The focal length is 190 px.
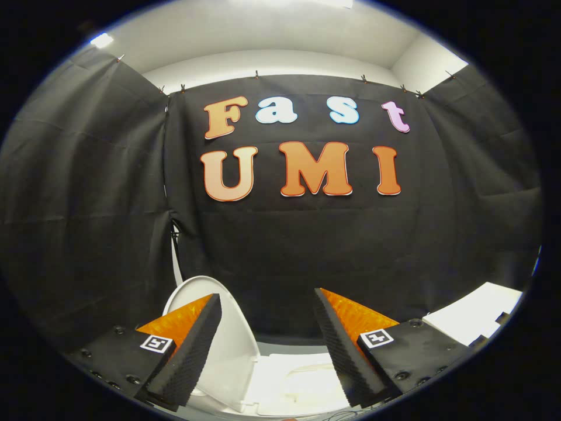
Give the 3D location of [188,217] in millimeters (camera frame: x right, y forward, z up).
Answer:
(-566, 1086, -48)

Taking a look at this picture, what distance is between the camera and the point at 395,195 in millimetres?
973

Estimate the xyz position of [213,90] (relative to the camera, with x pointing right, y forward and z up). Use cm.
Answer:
(-47.3, 108.4, 103.0)

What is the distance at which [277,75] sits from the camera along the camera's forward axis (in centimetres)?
109.2

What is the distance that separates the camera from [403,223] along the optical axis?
96.2cm

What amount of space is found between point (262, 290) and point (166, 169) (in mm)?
1054

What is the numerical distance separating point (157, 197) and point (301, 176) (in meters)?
0.850

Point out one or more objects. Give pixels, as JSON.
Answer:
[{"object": "lid", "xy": [229, 327]}, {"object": "seat", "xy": [296, 380]}]

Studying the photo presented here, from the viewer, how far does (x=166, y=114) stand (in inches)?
40.64

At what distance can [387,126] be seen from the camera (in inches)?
39.76

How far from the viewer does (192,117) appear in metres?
1.064

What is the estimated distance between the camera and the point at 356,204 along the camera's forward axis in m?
0.982

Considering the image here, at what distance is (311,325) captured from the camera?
1.055 meters

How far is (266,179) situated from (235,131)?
0.408 metres

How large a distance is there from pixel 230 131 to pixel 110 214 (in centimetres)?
86.5
